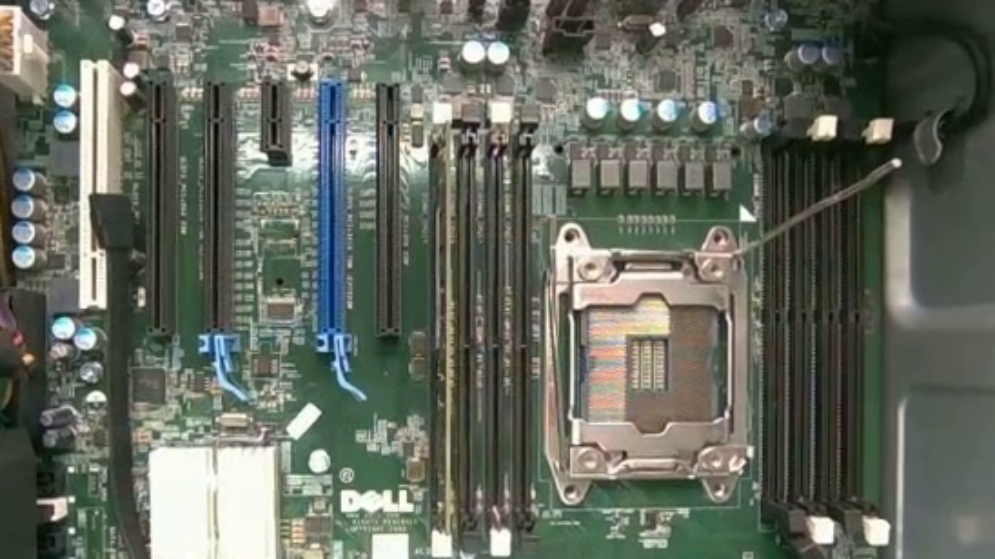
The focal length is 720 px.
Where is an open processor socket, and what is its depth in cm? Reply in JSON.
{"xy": [643, 360], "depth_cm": 26.4}
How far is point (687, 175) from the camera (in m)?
0.261
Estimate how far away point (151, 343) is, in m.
0.261
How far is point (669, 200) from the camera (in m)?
0.266
